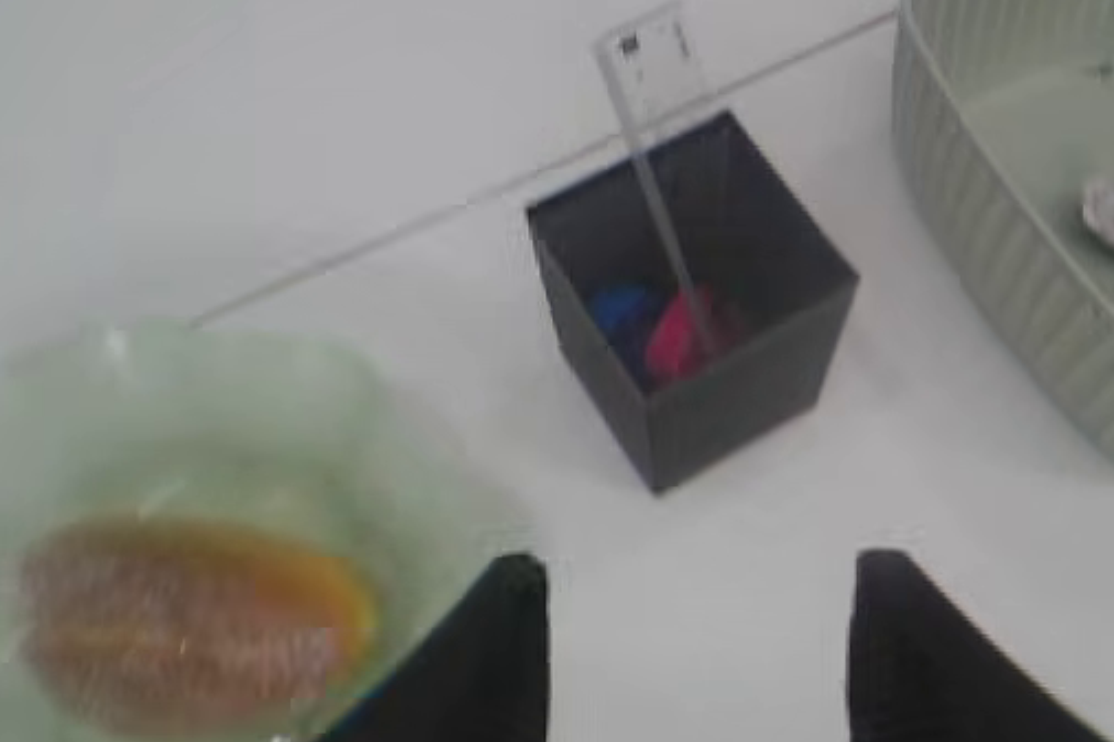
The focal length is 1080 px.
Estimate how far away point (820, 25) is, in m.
0.48
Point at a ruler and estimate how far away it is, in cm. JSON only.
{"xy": [659, 159], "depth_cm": 32.7}
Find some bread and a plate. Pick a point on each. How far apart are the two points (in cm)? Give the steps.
Bread: pixel (190, 624), depth ≈ 30.8 cm
Plate: pixel (130, 404), depth ≈ 36.5 cm
Gap across the image ≈ 7.4 cm
Depth gap = 36.5 - 30.8 = 5.7 cm
Distance = √(gap across the image² + depth gap²) = √(7.4² + 5.7²) = 9.3 cm
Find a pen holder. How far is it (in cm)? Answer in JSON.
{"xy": [710, 390], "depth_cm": 30.9}
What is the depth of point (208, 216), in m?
0.44
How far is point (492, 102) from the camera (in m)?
0.46
